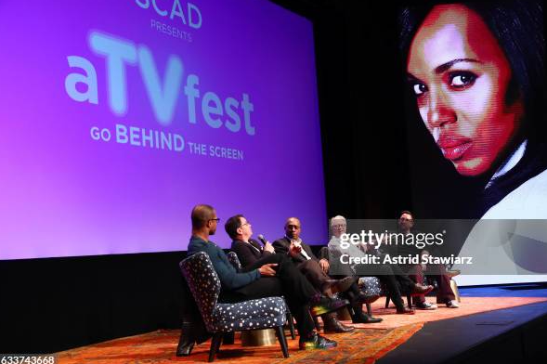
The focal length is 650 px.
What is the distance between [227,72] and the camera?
665cm

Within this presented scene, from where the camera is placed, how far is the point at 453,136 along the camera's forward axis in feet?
28.9

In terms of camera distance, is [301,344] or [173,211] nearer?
[301,344]

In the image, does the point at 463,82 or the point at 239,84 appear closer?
the point at 239,84

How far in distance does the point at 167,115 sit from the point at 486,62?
493 cm

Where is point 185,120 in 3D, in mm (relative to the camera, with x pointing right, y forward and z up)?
(-810, 5964, 567)

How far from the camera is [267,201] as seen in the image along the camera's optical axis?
22.8 ft

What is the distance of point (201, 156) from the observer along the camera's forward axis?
6.10m

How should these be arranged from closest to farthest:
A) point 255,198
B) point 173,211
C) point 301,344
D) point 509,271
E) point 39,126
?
1. point 301,344
2. point 39,126
3. point 173,211
4. point 255,198
5. point 509,271

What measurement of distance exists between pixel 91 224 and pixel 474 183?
5556 mm

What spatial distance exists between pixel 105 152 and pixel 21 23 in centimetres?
111

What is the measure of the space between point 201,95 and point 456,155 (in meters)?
4.09

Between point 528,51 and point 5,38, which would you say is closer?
point 5,38

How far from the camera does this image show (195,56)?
6.23m

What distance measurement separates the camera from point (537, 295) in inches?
290

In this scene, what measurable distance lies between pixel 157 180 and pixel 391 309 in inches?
103

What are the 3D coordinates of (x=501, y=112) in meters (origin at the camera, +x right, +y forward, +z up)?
(3.04, 8.66, 0.92)

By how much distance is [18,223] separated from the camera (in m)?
4.38

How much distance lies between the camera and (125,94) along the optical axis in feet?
17.5

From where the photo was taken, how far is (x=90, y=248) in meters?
4.88

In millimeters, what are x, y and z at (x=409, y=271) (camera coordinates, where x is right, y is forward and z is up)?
(1267, 6056, -837)

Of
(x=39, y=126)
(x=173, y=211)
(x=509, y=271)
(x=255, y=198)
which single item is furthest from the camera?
(x=509, y=271)

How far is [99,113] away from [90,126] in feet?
0.49
